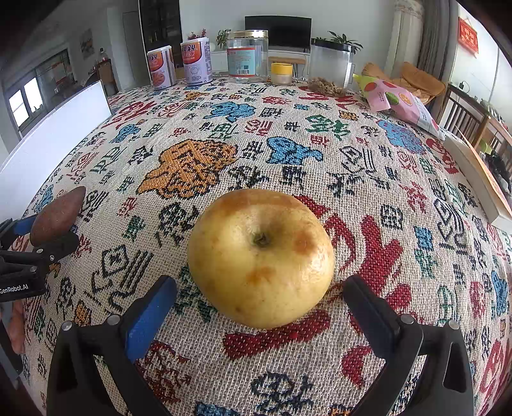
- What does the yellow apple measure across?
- about 5.9cm
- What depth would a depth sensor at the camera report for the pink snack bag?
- about 24.2cm
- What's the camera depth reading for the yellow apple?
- about 7.3cm
